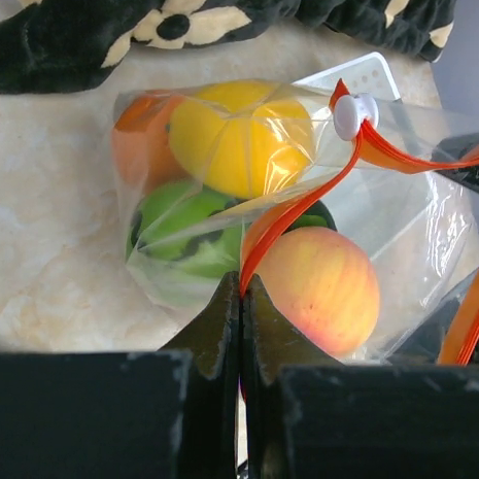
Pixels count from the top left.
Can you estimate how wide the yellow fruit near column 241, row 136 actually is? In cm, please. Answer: 8.1
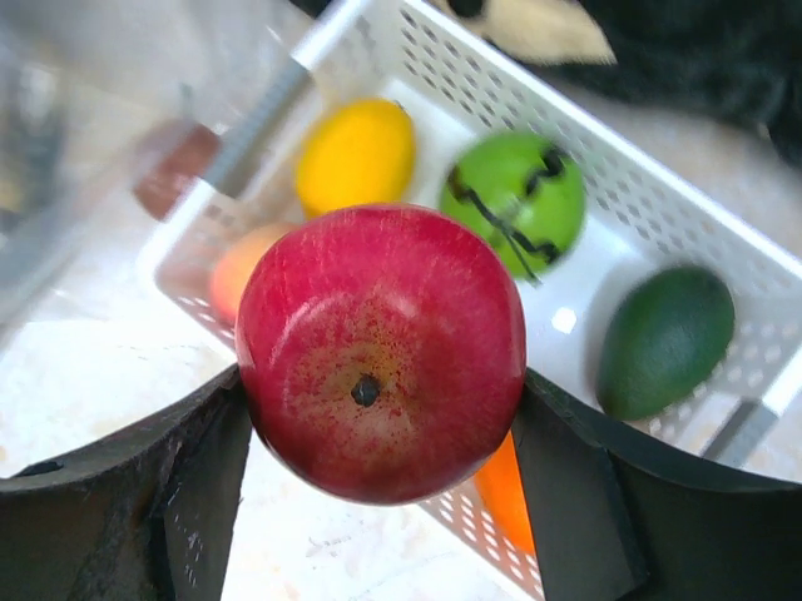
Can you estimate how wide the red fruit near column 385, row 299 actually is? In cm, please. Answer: 6.9
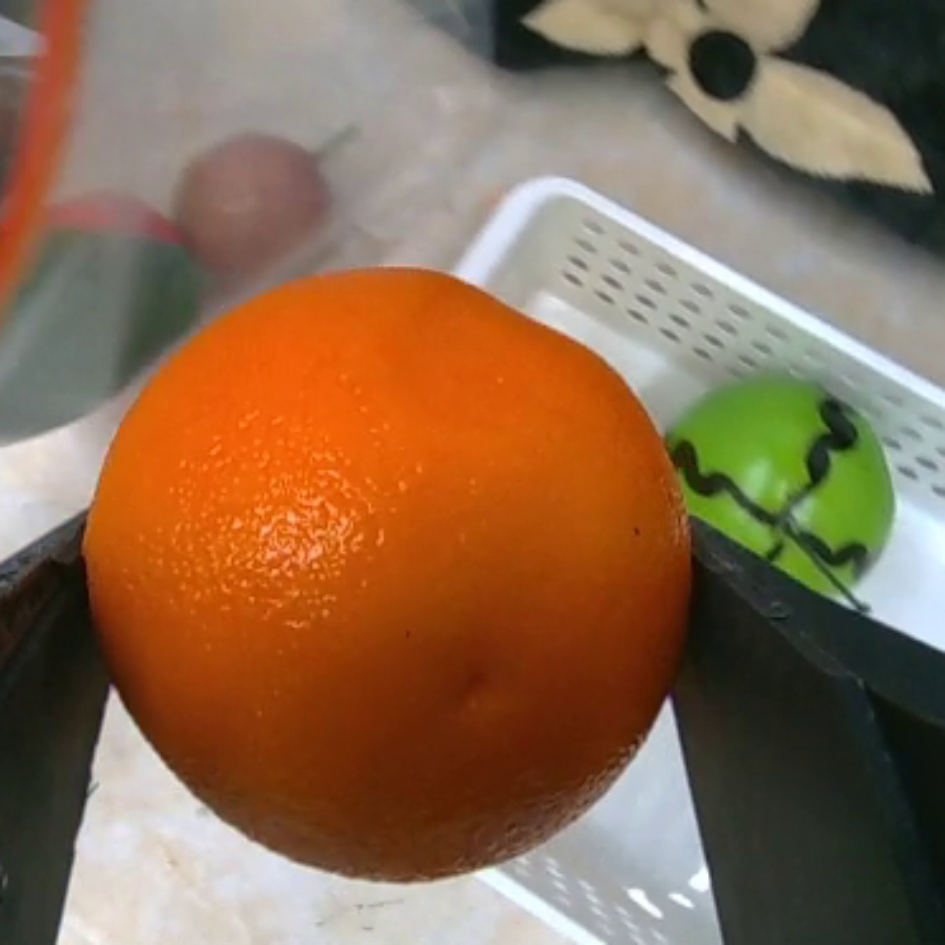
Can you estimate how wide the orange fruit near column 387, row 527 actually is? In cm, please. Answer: 7.0
